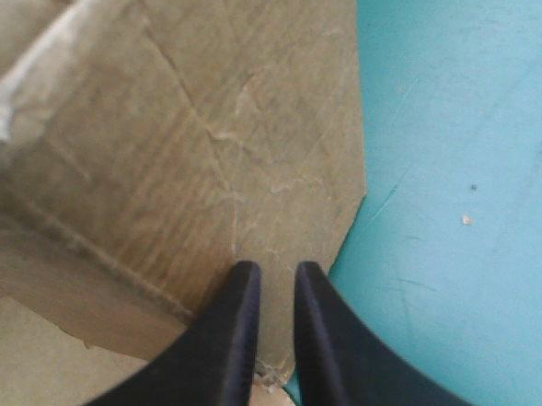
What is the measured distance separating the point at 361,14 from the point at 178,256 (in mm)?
226

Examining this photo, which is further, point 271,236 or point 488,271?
point 488,271

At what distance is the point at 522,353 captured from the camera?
19.7 cm

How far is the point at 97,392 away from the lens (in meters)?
0.25

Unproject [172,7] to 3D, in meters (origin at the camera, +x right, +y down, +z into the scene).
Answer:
(-0.016, -0.032, 0.072)

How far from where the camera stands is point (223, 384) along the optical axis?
6.9cm

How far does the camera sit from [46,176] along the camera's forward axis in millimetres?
63

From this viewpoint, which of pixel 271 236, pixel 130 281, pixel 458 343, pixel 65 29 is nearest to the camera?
pixel 65 29

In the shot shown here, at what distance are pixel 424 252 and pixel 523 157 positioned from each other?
2.57 inches

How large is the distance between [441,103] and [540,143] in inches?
1.97

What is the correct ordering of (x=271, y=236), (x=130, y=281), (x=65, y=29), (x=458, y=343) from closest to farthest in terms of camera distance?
(x=65, y=29) → (x=130, y=281) → (x=271, y=236) → (x=458, y=343)

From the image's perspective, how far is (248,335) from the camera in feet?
0.32

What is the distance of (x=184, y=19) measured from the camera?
0.08 metres

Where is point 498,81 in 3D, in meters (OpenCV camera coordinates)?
(0.117, -0.062, 0.232)

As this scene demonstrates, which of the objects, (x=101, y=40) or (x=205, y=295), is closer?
(x=101, y=40)

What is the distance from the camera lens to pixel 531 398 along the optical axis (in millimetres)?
192

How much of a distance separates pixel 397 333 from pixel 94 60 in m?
0.19

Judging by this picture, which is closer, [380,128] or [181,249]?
[181,249]

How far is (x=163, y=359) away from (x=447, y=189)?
185 mm

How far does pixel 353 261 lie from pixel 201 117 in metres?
0.16

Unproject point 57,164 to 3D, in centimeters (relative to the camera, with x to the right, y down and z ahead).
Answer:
(-3.0, -0.5, 6.4)

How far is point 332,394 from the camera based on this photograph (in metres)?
0.07

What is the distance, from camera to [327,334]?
85 mm
